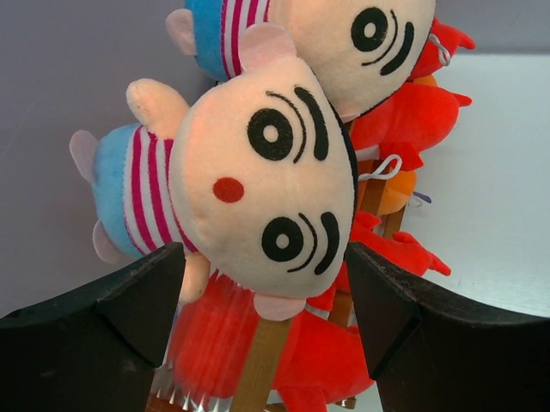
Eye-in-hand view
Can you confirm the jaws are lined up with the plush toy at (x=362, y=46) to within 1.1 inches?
No
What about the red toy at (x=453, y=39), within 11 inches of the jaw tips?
No
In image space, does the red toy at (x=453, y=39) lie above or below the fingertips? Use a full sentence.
In the picture, the red toy at (x=453, y=39) is above the fingertips.
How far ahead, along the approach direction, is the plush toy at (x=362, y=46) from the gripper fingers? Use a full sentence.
Only counting the approach direction, the plush toy at (x=362, y=46) is forward of the fingertip plane by 4.3 inches.
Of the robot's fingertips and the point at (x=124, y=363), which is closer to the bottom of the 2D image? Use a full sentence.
The point at (x=124, y=363) is nearer the bottom of the 2D image than the robot's fingertips.
